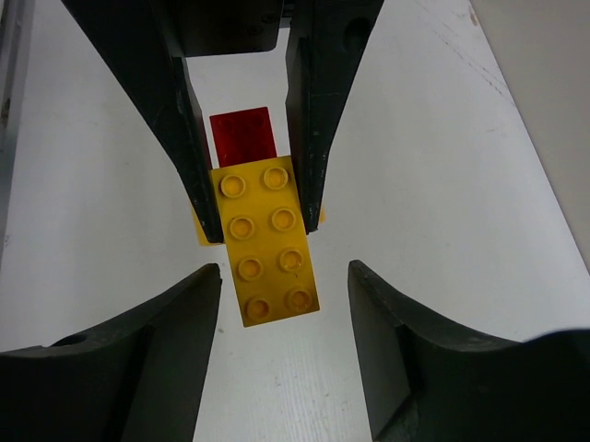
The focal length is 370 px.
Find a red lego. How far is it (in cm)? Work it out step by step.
Pixel: (242, 133)
Endpoints: (215, 142), (271, 131)
Size in pixels = √((271 - 215)² + (142 - 131)²) = 57 px
Actual size ≈ 3.0 cm
Distance = focal length × actual size / size in pixels = 370 × 3.0 / 57 = 19.5 cm
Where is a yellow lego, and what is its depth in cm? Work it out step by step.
Pixel: (254, 192)
Endpoints: (250, 162), (281, 318)
Size in pixels = √((281 - 250)² + (318 - 162)²) = 159 px
Actual size ≈ 6.3 cm
Distance = focal length × actual size / size in pixels = 370 × 6.3 / 159 = 14.7 cm
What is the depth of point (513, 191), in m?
0.502
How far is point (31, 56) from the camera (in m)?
0.448
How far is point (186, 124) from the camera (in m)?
0.113
